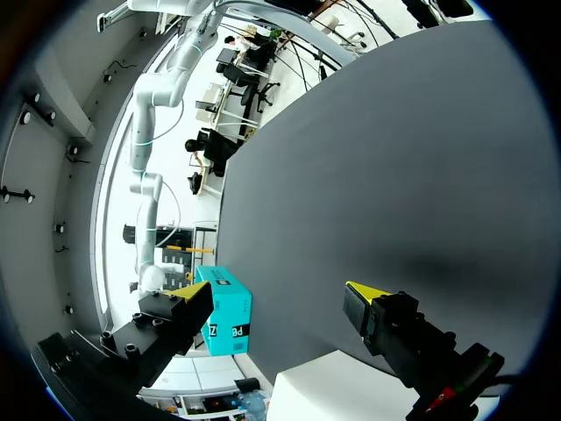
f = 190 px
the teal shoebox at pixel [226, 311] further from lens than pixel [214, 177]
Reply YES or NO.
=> NO.
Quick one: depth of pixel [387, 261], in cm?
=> Around 24.8 centimeters.
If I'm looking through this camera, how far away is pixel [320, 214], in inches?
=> Around 15.7 inches.
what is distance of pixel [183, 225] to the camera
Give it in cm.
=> Around 300.1 centimeters.
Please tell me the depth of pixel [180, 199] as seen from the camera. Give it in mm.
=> Around 2975 millimeters.
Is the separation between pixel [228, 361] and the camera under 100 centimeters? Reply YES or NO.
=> NO.
